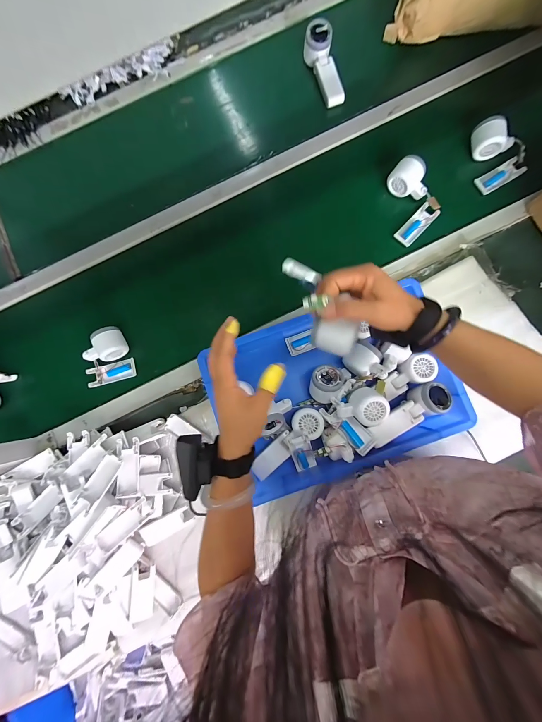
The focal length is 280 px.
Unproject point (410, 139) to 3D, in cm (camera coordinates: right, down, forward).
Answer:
(30.6, -48.6, 61.4)

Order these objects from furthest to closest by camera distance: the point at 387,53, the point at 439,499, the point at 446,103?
the point at 387,53 → the point at 446,103 → the point at 439,499

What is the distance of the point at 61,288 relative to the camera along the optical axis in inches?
24.95

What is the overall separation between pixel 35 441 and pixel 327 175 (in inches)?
34.72

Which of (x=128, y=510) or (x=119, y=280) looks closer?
(x=128, y=510)

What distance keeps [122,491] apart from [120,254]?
1.728 ft

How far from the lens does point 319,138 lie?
0.65 meters

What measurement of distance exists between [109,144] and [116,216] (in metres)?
0.15

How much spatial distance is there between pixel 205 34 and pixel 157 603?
126.2 cm

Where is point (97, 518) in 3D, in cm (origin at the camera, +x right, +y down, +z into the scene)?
(-30.6, 27.8, 49.5)

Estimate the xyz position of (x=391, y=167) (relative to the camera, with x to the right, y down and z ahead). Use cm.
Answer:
(26.1, -42.0, 60.8)

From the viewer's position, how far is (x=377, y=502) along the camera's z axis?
0.31 m

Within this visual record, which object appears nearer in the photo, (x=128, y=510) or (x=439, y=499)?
(x=439, y=499)

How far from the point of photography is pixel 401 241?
60.0 centimetres

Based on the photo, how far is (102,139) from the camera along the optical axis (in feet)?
2.16

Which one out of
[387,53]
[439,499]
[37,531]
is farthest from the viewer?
[387,53]

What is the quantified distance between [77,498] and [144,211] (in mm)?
678

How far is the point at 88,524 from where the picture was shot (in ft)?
1.62

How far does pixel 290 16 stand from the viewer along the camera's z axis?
688mm

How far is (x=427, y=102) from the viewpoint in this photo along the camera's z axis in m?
0.61

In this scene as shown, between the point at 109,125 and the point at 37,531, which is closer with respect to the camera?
the point at 37,531

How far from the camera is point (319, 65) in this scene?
632mm

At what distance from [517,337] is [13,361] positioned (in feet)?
3.54
